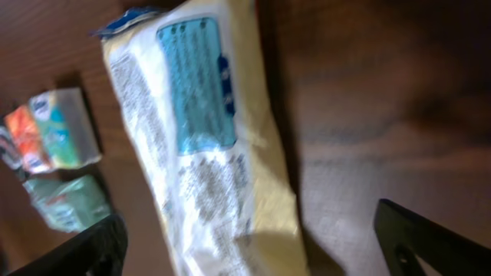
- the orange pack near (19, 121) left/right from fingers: 0.239 m to the left
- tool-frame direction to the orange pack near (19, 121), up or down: down
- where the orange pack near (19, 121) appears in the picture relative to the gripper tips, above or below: above
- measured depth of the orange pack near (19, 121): 0.262 m
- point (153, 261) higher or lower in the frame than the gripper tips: lower
